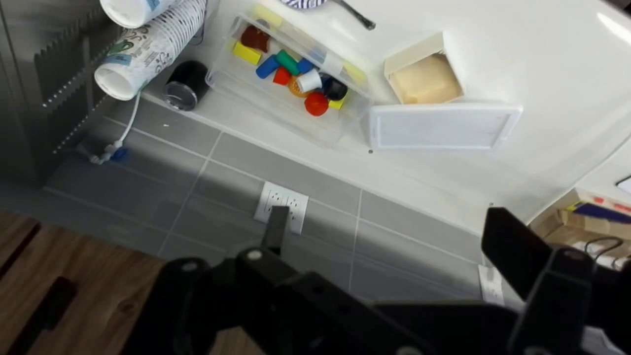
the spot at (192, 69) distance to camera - 29 inches
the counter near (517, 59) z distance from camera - 25 inches
